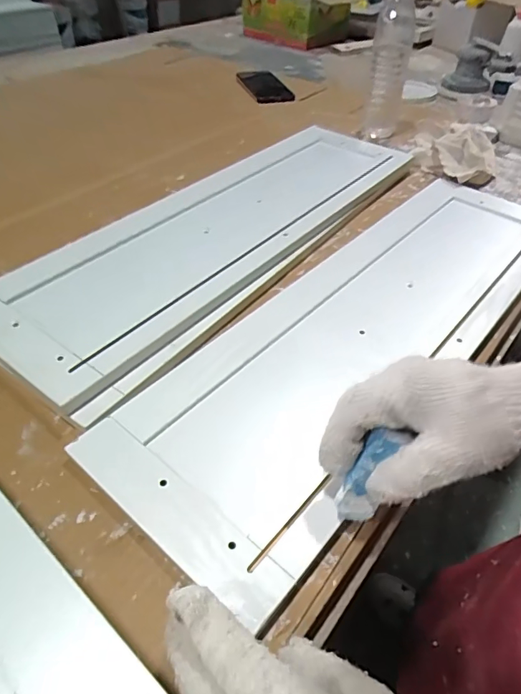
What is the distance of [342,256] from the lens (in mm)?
504

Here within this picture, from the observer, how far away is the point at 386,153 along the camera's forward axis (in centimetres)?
67.4

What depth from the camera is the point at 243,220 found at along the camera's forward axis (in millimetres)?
563

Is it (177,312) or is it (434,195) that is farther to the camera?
(434,195)

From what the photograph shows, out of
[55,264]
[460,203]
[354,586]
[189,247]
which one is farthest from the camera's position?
[460,203]

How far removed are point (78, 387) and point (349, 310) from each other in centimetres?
25.9

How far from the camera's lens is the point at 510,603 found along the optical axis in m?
0.287

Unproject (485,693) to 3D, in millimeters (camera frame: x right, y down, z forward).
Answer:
(137, 210, 272)

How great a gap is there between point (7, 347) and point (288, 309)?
0.804ft

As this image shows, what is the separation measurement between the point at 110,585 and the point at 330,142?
664 millimetres

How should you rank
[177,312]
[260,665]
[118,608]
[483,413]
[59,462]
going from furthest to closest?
[177,312]
[59,462]
[118,608]
[483,413]
[260,665]

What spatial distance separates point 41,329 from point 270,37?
4.526ft

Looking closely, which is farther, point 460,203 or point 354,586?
point 460,203

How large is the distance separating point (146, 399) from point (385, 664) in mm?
749

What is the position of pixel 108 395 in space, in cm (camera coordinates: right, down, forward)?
(-12.0, 3.8, 36.3)

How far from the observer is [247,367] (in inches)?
15.41

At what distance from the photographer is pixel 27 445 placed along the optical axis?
34.4cm

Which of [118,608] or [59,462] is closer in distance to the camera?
[118,608]

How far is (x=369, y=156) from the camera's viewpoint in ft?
2.204

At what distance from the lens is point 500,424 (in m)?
0.237

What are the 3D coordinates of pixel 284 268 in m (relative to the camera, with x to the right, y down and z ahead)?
(0.026, -0.083, 0.492)

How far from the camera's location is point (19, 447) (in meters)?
0.343

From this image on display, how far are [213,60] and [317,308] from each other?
1047mm
